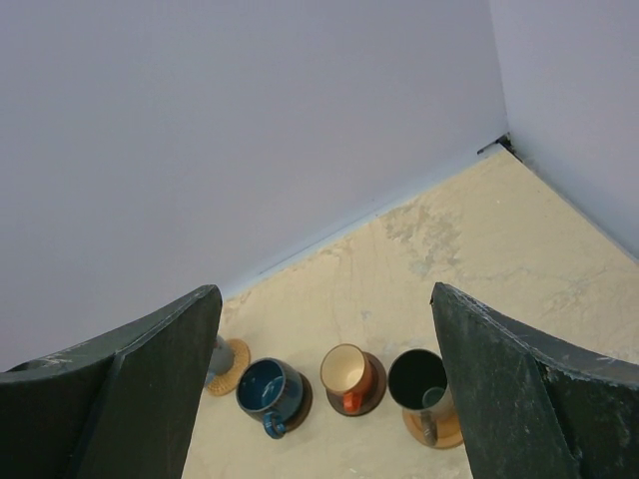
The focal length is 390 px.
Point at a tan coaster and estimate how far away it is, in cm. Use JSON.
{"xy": [223, 383], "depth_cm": 64.6}
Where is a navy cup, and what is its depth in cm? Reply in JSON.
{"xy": [274, 374], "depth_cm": 57.5}
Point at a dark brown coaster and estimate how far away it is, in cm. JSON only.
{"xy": [373, 398], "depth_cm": 51.6}
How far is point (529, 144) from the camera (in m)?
0.66
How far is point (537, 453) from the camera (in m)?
0.08
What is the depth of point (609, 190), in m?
0.50
